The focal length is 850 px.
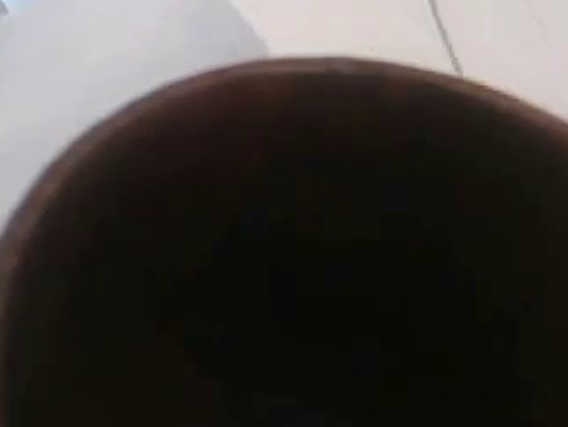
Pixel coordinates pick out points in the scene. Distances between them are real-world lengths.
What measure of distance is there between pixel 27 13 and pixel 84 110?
0.325 ft

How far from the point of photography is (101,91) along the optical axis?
0.64 meters

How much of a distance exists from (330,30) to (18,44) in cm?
27.7

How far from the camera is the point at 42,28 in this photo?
0.66 meters

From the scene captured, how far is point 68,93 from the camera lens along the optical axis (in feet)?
2.11

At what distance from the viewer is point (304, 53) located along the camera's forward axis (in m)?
0.56

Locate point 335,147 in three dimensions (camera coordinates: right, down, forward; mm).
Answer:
(6, -8, 99)

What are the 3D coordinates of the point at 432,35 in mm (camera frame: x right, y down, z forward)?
(73, -87, 417)

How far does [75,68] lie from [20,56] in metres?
0.04

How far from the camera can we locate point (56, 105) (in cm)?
64.0

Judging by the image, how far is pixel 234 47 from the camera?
65.8 centimetres

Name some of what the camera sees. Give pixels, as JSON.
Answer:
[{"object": "wooden cup", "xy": [331, 300]}]

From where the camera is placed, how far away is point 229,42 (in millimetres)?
660

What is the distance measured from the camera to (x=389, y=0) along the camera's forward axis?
17.06 inches
